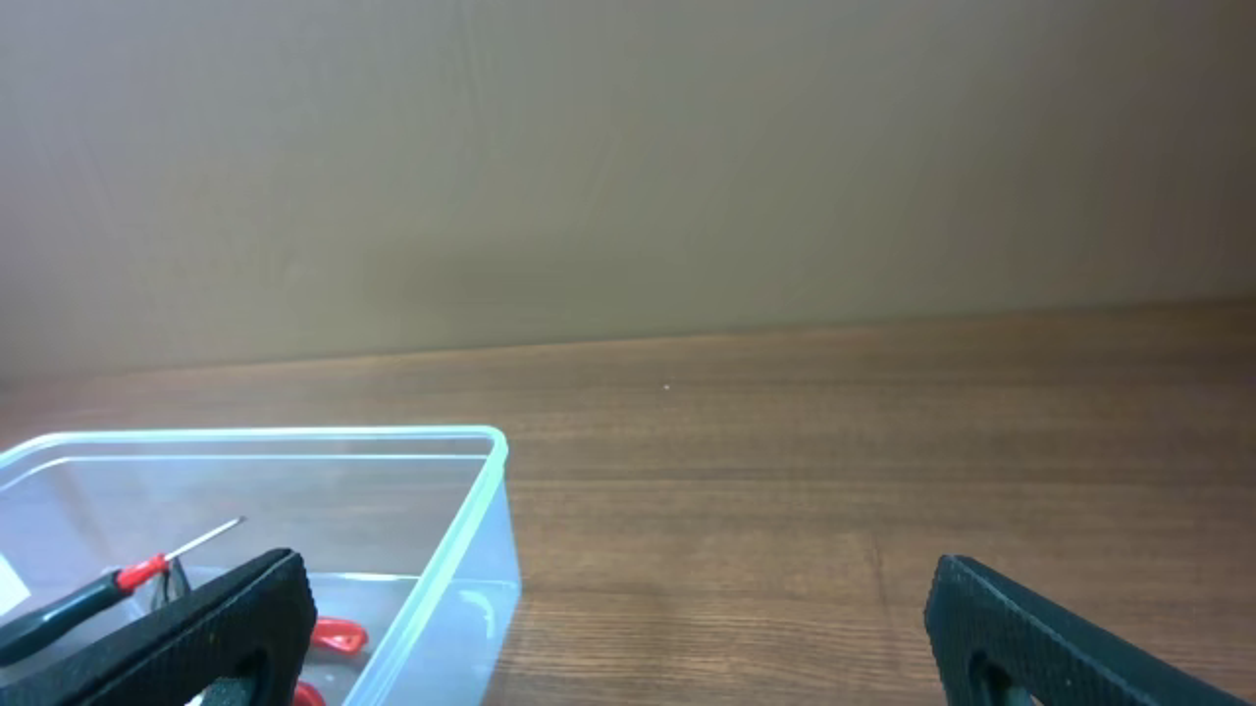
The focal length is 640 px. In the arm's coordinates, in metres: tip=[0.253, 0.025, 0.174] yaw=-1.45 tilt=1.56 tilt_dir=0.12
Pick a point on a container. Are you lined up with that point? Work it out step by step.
Container: at (381, 499)
Going straight down, the gripper lands: below the picture
Error right in the picture ≈ -0.153 m
Error up in the picture ≈ 0.211 m
Picture right, in the arm's axes = (cos(yaw), sin(yaw)) = (cos(-1.45), sin(-1.45)) = (0.121, -0.993)
Picture up, in the arm's axes = (-sin(yaw), cos(yaw)) = (0.993, 0.121)
Move = error right · picture right + error up · picture up = -0.153 · (0.121, -0.993) + 0.211 · (0.993, 0.121) = (0.191, 0.177) m
New position = tip + move = (0.253, 0.025) + (0.191, 0.177) = (0.444, 0.202) m
Length of the move = √(0.191² + 0.177²) = 0.260 m
Lined up (within 0.02 m)? 0.260 ≥ 0.02, so no
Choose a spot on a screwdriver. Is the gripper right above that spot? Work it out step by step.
Screwdriver: at (32, 630)
Going straight down, the gripper lands: below the picture
Error right in the picture ≈ -0.338 m
Error up in the picture ≈ 0.168 m
Picture right, in the arm's axes = (cos(yaw), sin(yaw)) = (cos(-1.45), sin(-1.45)) = (0.121, -0.993)
Picture up, in the arm's axes = (-sin(yaw), cos(yaw)) = (0.993, 0.121)
Move = error right · picture right + error up · picture up = -0.338 · (0.121, -0.993) + 0.168 · (0.993, 0.121) = (0.126, 0.356) m
New position = tip + move = (0.253, 0.025) + (0.126, 0.356) = (0.379, 0.381) m
Length of the move = √(0.126² + 0.356²) = 0.378 m
Lined up (within 0.02 m)? 0.378 ≥ 0.02, so no
